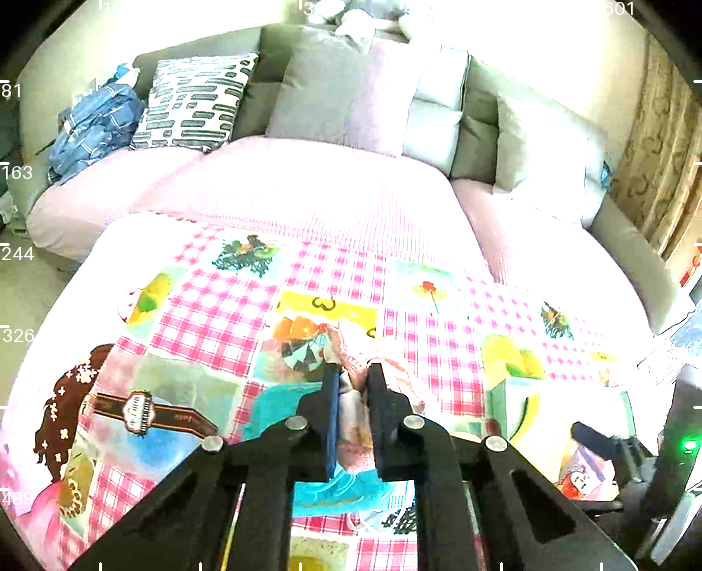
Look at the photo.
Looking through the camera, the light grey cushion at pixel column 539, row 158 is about 610 mm away.
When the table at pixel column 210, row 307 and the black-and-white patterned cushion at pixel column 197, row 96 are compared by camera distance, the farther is the black-and-white patterned cushion.
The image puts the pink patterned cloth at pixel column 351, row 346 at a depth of 121 mm.
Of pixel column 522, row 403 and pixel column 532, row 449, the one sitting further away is pixel column 522, row 403.
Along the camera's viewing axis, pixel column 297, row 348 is 270 mm out.
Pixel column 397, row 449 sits 68 mm from the camera.
